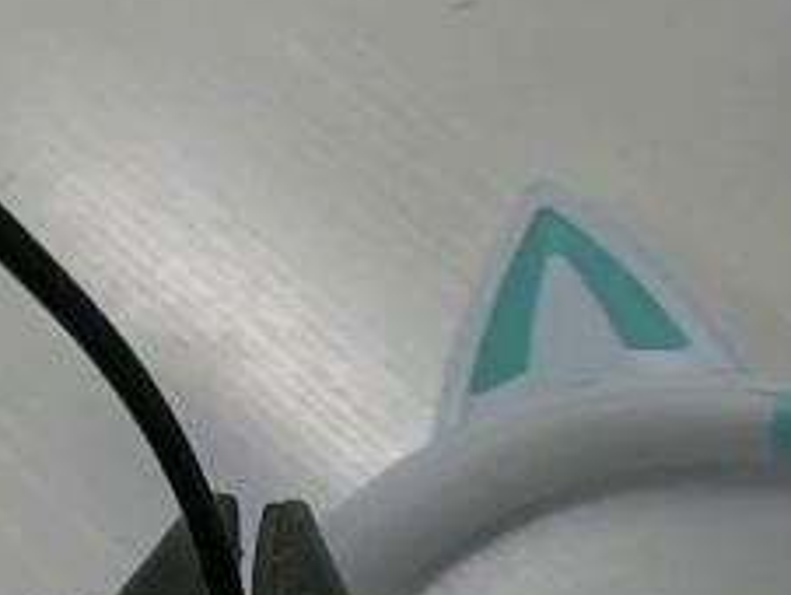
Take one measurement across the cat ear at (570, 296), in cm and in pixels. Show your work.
Actual span: about 3.7 cm
Opposite edges: (549, 187), (589, 386)
Span in pixels = sqrt((589 - 549)^2 + (386 - 187)^2) = 203 px
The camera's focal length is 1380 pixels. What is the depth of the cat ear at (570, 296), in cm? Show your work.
Distance = focal length * actual span / span in pixels = 1380 * 3.7 / 203 = 25.2 cm
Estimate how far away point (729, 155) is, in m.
0.27
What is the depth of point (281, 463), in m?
0.27
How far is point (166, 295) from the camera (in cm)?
28.3
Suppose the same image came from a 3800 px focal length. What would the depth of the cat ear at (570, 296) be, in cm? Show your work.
Distance = focal length * actual span / span in pixels = 3800 * 3.7 / 203 = 69.3 cm
